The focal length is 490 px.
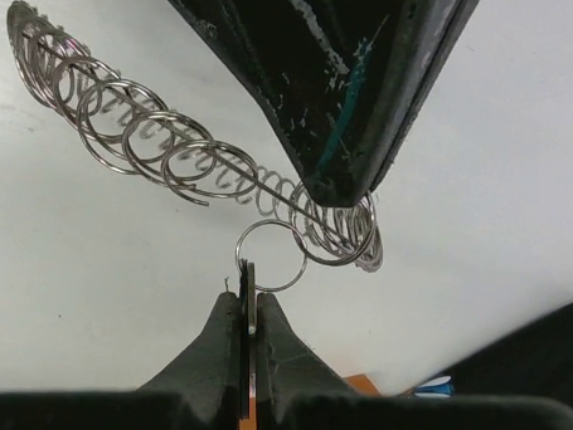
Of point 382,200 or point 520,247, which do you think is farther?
point 520,247

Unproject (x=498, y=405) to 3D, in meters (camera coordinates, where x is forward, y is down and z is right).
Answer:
(0.035, 0.013, 0.015)

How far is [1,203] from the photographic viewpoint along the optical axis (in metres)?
0.281

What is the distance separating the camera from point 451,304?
1.498 ft

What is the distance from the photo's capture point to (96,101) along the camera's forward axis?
11.05 inches

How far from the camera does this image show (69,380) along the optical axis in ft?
1.119

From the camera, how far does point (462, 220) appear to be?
420 mm

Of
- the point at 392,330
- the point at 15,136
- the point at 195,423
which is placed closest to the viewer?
the point at 195,423

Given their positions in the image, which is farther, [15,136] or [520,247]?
[520,247]

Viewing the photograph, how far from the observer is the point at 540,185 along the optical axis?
43.8cm

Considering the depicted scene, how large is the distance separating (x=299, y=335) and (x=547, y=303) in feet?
0.899

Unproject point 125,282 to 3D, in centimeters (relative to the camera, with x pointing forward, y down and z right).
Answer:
(32.9, 4.6, -11.1)

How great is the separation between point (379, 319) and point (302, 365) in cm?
35.6

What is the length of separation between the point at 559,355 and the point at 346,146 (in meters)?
0.506

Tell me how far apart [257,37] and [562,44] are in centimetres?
37.6

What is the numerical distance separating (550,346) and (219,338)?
492 mm

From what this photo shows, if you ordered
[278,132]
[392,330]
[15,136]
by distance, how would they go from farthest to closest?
1. [392,330]
2. [15,136]
3. [278,132]

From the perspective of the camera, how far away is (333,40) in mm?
83

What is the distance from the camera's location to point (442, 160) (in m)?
0.389

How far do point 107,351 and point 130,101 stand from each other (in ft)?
0.589

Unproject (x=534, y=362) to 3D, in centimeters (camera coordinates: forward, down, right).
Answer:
(49.3, 14.8, 24.6)

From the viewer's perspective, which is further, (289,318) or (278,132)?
(289,318)

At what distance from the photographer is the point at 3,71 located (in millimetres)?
257
